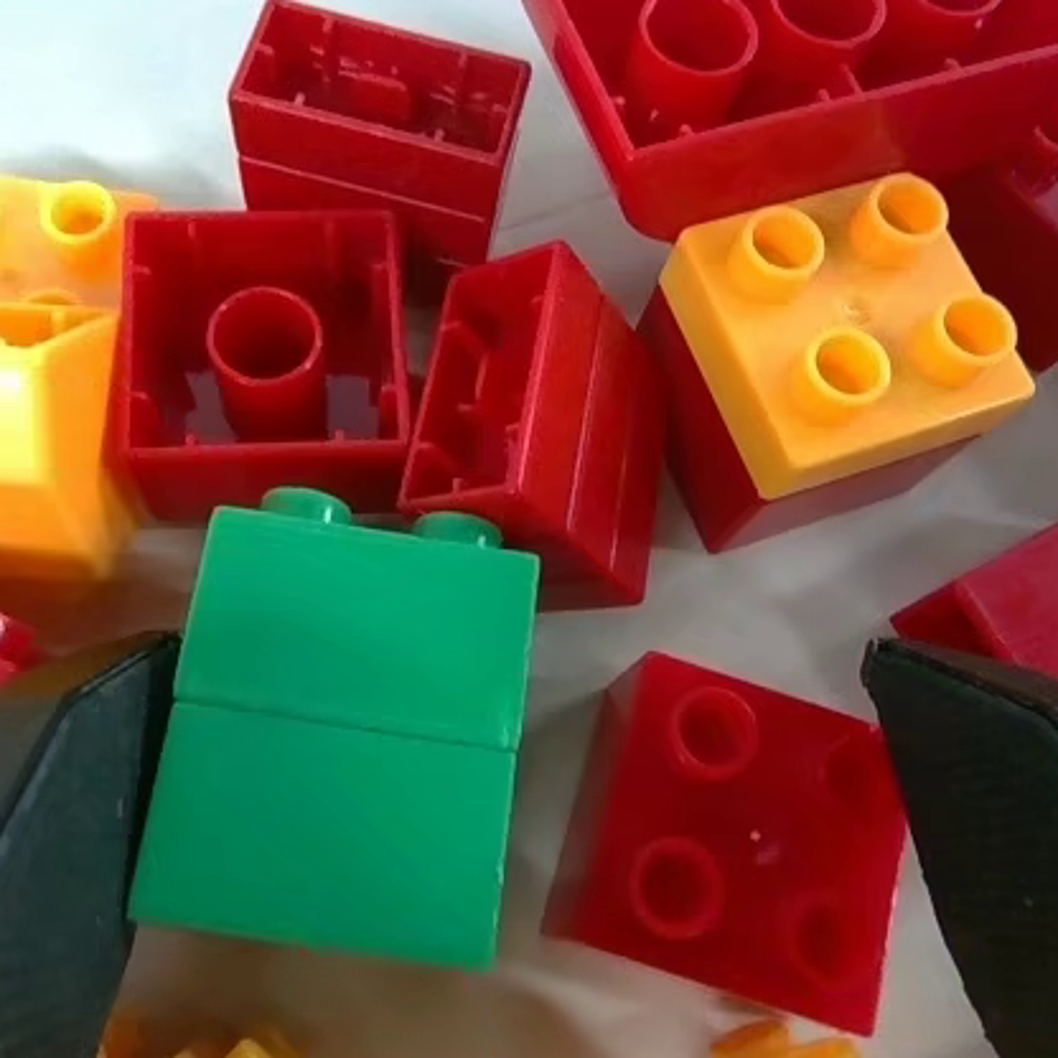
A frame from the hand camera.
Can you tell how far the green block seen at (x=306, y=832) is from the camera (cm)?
Around 8 centimeters.

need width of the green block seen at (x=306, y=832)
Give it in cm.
2 centimeters

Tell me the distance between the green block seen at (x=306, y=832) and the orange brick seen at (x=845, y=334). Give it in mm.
I'd say 70 millimeters.

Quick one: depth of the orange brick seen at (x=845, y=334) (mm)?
It's about 99 millimeters away.

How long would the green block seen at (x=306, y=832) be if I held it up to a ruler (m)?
close to 0.03 meters

